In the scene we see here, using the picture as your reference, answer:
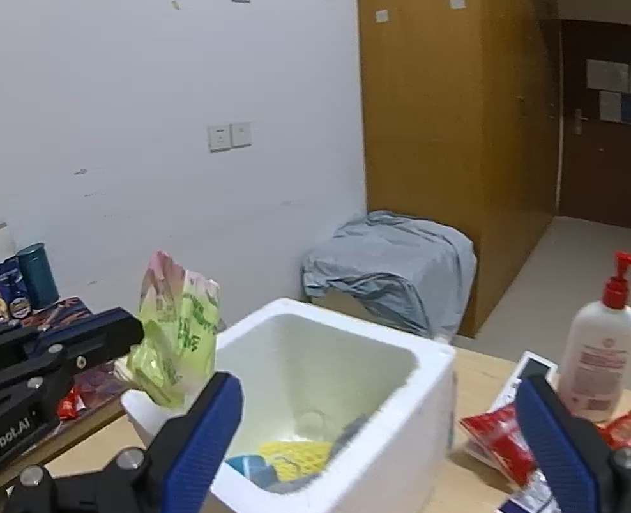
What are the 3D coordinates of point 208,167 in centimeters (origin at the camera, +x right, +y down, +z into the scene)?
(-35.3, -28.7, 122.5)

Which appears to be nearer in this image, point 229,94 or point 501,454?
point 501,454

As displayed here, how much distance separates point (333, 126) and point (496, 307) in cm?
130.6

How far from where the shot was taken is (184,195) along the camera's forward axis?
117.8 cm

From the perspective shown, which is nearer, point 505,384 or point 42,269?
point 505,384

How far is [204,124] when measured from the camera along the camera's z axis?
3.870 feet

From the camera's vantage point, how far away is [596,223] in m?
3.14

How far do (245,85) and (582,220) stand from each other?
3496 millimetres

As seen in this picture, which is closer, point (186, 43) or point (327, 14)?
point (186, 43)

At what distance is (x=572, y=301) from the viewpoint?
6.319ft

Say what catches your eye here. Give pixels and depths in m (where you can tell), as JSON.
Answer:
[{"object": "grey cloth", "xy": [352, 428]}, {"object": "side table", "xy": [71, 310], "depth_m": 0.777}, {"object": "pump bottle", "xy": [601, 348], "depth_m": 0.301}, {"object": "box", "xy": [364, 508], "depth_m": 0.183}, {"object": "packet", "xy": [179, 342], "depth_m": 0.165}]

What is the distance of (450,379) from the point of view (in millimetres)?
256

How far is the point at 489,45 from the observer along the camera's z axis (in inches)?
53.21

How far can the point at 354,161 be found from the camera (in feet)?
5.86

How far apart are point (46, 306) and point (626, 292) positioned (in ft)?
3.65

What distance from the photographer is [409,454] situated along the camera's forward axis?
219 mm

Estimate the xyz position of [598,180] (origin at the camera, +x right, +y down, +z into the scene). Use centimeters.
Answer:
(270.7, -78.4, 303.8)

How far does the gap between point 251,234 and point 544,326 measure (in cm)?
150.7
